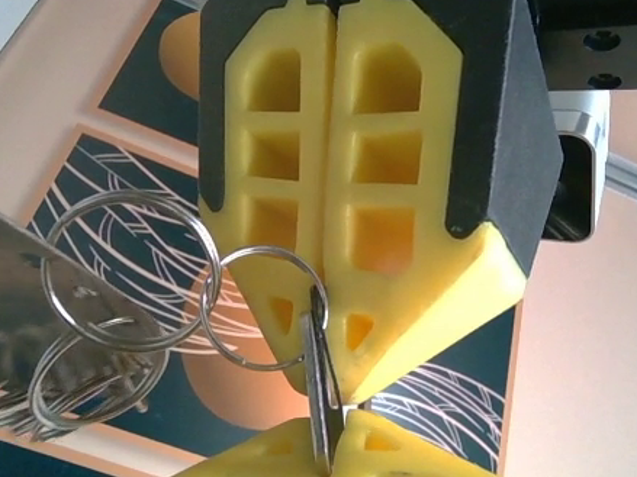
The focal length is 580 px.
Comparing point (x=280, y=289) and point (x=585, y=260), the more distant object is point (x=585, y=260).
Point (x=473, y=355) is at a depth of 75 cm.
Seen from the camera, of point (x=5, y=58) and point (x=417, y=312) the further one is point (x=5, y=58).
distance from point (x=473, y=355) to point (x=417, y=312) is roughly 71 cm
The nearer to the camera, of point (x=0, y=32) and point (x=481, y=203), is point (x=481, y=203).
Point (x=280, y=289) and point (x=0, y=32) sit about 70 cm from each other.
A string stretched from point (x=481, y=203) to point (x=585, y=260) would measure 90 cm.
